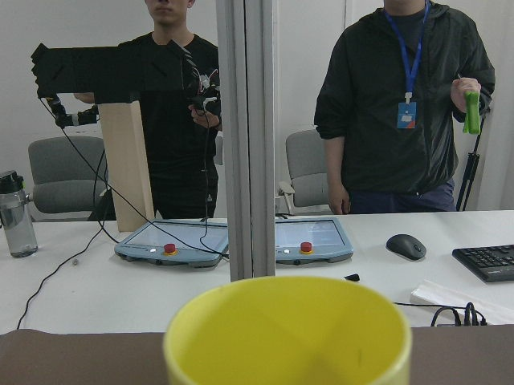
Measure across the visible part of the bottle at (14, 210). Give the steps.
True size ≈ 23.6 cm
Endpoints: (6, 172), (24, 256)
Size in pixels = √((24 - 6)² + (256 - 172)²) = 86 px
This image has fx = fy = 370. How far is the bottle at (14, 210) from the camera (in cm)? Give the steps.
Distance = focal length · true size / size in pixels = 370 · 23.6 / 86 = 101.5 cm
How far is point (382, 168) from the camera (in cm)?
132.2
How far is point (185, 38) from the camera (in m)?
1.33
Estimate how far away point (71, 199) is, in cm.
209.1
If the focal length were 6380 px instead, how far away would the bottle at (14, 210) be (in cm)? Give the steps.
Distance = focal length · true size / size in pixels = 6380 · 23.6 / 86 = 1750.8 cm
